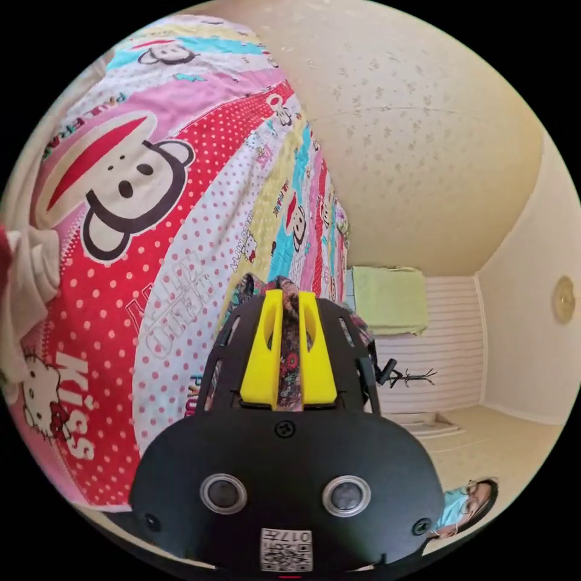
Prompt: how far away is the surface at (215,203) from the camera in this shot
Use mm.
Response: Depth: 219 millimeters.

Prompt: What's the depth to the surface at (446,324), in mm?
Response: It's 1836 millimeters away.

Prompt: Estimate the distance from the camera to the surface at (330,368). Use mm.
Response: Looks like 72 millimeters.

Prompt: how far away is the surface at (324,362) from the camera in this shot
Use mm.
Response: The camera is 75 millimeters from the surface at (324,362).

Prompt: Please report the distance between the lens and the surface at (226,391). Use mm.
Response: 61 millimeters.

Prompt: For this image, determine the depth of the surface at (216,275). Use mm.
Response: Depth: 227 millimeters.

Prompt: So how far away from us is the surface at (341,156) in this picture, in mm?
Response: Around 922 millimeters.

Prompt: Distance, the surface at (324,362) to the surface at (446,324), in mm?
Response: roughly 2821 millimeters

